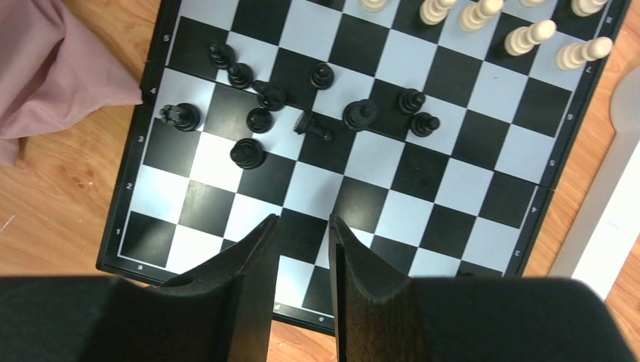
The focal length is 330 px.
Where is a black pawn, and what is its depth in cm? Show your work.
Pixel: (247, 154)
Endpoints: (236, 144), (261, 163)
Size in pixels = sqrt((261 - 236)^2 + (163 - 144)^2) = 31 px
True size: about 1.9 cm
Depth = focal length * true size / size in pixels = 330 * 1.9 / 31 = 20.2 cm
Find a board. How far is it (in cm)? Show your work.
Pixel: (438, 196)
Endpoints: (121, 166), (562, 166)
Size in pixels = 562 - 121 = 441 px
True size: about 29.1 cm
Depth = focal length * true size / size in pixels = 330 * 29.1 / 441 = 21.8 cm
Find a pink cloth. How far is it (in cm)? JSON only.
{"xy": [63, 77], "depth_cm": 19.4}
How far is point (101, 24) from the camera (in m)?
0.21
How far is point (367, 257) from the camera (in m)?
0.09
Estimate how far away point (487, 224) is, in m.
0.22
